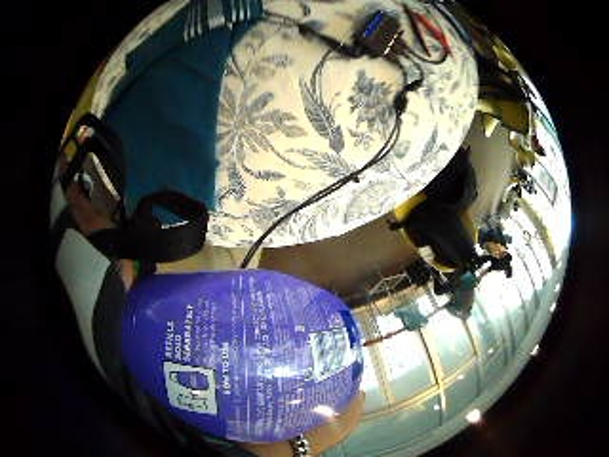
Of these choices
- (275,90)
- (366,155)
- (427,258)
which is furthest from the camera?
(427,258)

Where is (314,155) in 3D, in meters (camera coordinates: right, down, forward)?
(0.007, -0.085, 0.185)

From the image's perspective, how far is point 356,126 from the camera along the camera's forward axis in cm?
16.7

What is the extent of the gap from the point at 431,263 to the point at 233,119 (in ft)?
3.256

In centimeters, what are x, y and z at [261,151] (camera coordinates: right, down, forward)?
(-6.1, -8.7, 17.2)

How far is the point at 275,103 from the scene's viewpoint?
0.454 feet

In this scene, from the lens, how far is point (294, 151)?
0.179m

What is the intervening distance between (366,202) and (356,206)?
1.9 cm

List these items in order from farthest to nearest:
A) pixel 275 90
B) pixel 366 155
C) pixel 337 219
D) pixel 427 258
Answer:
pixel 427 258
pixel 337 219
pixel 366 155
pixel 275 90

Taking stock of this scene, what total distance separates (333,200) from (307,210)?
0.047 metres

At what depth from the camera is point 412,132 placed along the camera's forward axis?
0.577ft

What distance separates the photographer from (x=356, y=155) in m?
0.192

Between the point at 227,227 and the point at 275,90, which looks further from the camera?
the point at 227,227

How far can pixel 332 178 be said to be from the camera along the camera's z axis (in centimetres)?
21.0

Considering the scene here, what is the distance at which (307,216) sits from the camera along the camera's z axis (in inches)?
9.81

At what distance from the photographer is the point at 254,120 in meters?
0.146

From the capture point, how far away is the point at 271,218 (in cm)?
23.9

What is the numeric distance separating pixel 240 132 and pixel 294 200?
0.122m

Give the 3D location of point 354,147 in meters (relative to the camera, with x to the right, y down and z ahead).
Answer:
(0.063, -0.099, 0.185)

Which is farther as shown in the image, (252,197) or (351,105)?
(252,197)

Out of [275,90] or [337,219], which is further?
[337,219]

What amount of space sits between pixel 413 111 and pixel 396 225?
71.7cm

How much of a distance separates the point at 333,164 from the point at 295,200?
0.079 meters
